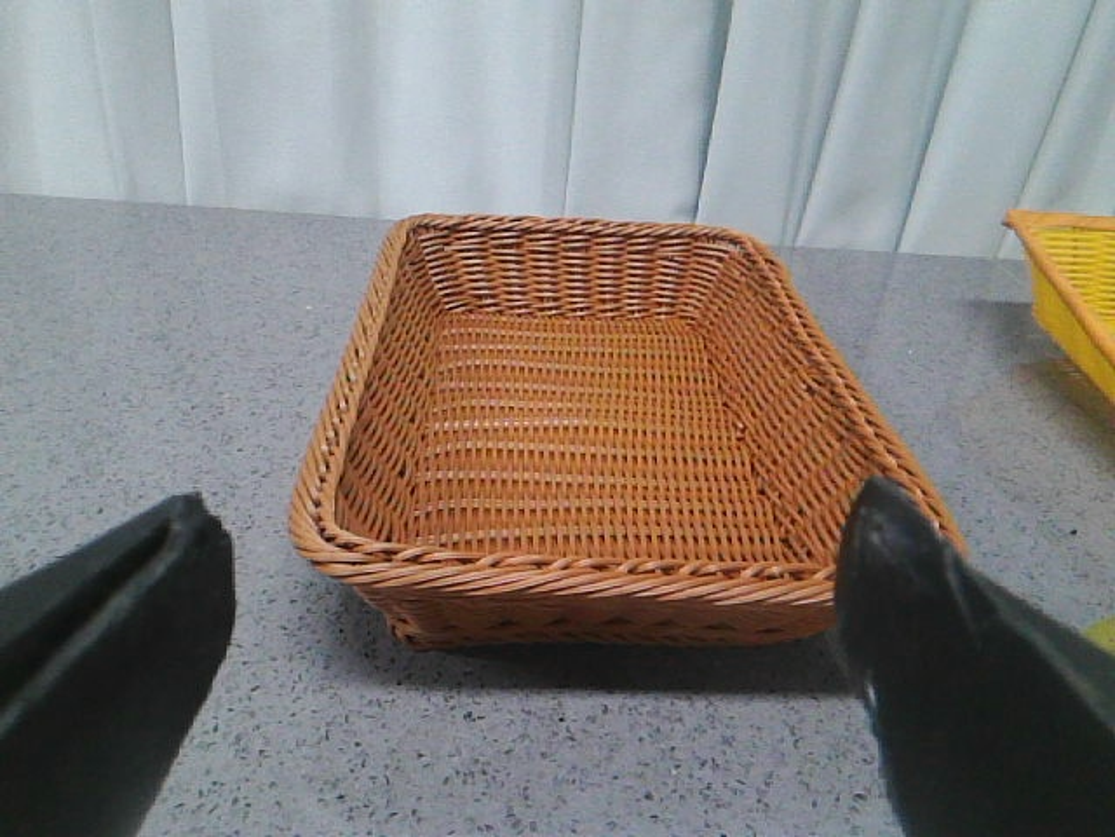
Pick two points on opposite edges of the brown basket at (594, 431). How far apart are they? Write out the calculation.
Real span ≈ 24.1 cm
Edges: (316, 431), (892, 431)
Span in the image = 892 - 316 = 576 px
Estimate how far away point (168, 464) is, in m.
0.414
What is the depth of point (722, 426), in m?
0.465
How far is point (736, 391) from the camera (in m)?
0.483
